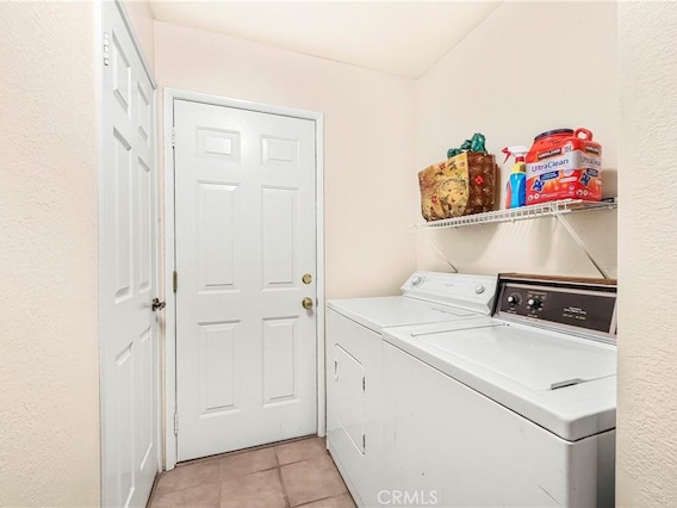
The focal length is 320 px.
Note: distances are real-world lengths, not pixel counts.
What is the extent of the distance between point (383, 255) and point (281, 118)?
117cm

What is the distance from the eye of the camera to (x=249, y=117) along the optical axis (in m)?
2.02

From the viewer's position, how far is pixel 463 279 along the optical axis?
5.64ft

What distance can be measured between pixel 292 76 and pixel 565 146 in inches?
66.0

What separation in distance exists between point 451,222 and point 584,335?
873 millimetres

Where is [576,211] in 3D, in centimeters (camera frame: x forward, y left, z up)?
(132, -100, 18)

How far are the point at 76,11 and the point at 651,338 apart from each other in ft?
4.85

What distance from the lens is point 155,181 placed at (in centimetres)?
178

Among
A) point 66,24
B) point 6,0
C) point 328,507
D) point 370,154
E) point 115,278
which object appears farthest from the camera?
point 370,154

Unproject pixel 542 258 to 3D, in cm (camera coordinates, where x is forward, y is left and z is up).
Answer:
(148, -96, -2)

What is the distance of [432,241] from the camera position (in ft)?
7.46

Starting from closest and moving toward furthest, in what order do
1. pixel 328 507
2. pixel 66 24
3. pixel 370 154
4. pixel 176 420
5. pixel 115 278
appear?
1. pixel 66 24
2. pixel 115 278
3. pixel 328 507
4. pixel 176 420
5. pixel 370 154

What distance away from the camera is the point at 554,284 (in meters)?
1.29

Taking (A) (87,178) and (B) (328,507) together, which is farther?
(B) (328,507)

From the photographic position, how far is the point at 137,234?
1430 mm

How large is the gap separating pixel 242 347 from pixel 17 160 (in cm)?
158

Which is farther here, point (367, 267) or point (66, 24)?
point (367, 267)

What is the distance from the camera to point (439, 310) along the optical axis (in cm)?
164

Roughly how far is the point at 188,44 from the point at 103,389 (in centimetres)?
188

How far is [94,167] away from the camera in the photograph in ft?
3.26

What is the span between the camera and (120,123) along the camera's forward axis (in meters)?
1.21

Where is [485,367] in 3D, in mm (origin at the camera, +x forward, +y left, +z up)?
(822, -383, -296)

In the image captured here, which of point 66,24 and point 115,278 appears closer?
point 66,24
